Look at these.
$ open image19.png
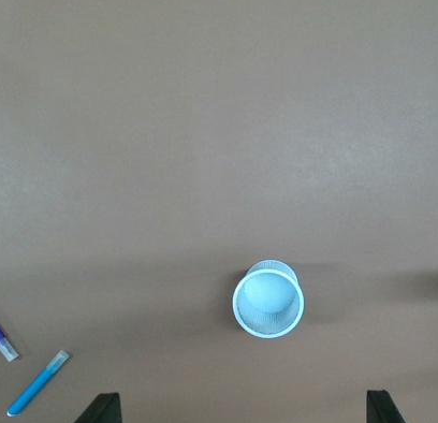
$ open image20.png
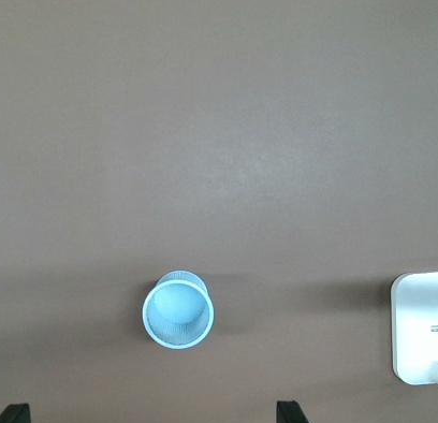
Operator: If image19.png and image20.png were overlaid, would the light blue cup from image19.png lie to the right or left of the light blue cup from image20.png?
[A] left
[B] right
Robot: B
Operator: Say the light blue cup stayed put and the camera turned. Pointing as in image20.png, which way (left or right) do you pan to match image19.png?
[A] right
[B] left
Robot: B
